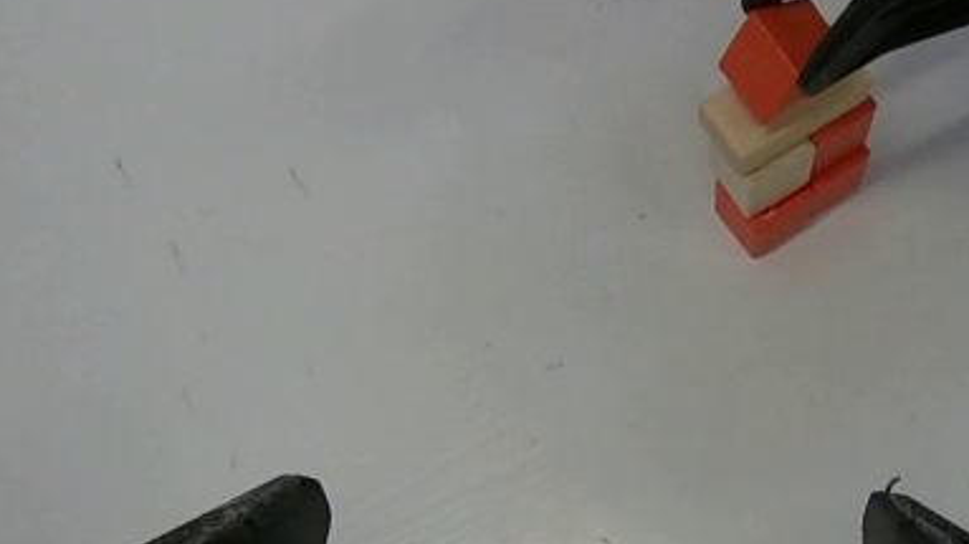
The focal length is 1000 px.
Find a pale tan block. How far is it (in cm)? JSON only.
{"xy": [765, 185], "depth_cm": 38.1}
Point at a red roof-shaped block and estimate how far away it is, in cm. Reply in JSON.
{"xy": [775, 39], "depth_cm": 33.5}
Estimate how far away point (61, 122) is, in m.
0.474
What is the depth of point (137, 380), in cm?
43.6
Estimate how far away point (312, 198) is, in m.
0.452
